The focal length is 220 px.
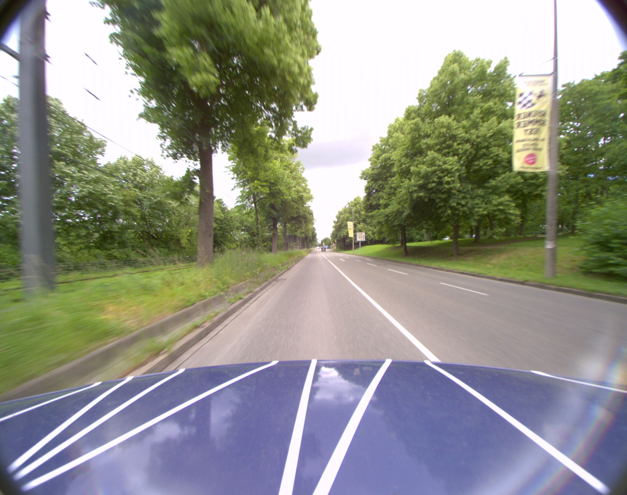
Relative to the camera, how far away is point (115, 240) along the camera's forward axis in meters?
21.9

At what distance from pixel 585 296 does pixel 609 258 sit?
5.64ft

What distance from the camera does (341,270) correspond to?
1510cm

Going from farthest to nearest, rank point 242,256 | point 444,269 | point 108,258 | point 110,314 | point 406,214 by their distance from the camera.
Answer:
1. point 108,258
2. point 406,214
3. point 444,269
4. point 242,256
5. point 110,314

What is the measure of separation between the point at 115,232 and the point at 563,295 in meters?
32.0

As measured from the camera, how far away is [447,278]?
35.9 ft

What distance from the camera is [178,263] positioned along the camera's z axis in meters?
30.0

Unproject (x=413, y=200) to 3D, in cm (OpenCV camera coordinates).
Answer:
(803, -405, 1789)

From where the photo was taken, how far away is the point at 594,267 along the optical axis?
795 cm

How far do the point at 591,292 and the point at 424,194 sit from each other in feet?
32.6

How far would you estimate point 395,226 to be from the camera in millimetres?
26435

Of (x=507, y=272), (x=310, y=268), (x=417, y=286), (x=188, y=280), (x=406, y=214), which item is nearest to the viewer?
(x=188, y=280)

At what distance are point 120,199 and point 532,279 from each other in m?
28.8

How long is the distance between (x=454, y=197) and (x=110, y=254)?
29.6m

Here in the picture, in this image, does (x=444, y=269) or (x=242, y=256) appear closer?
(x=242, y=256)

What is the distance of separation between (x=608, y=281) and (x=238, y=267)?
44.7ft

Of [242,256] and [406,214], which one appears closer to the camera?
[242,256]

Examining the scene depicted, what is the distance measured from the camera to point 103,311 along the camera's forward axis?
159 inches

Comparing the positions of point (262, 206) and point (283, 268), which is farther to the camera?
point (262, 206)

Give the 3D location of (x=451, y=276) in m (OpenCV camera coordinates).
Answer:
(7.36, 1.40, 11.79)

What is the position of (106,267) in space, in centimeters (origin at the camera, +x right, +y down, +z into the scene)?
(-1914, 164, 2019)

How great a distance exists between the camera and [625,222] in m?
7.66

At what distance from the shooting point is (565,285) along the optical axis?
24.5ft
